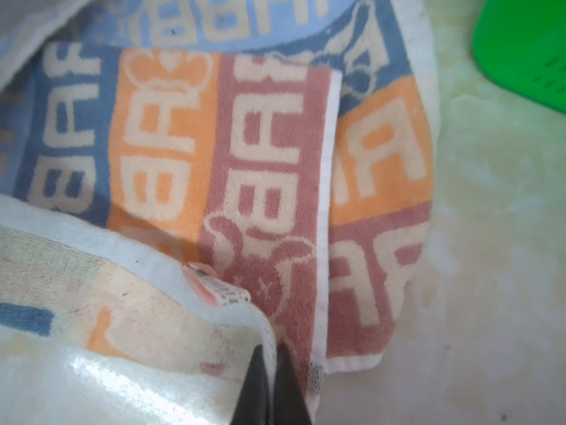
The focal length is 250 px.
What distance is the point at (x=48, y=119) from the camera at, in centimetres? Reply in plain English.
Relative to the camera, the point at (x=48, y=119) sits at a depth of 14.5 centimetres.
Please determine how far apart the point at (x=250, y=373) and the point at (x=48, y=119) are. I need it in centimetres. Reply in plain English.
The real-world distance between the point at (x=250, y=373) and the point at (x=48, y=119) is approximately 18.0 centimetres.
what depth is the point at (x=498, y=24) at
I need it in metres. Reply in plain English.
Looking through the camera, the point at (x=498, y=24) is about 0.155 metres away.
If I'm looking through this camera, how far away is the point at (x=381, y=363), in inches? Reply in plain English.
The estimated depth of the point at (x=381, y=363) from the camera is 5.4 inches.
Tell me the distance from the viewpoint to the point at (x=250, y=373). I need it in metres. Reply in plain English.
From the lens, the point at (x=250, y=373) is about 0.076 metres away.
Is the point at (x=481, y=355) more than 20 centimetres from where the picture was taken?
nope
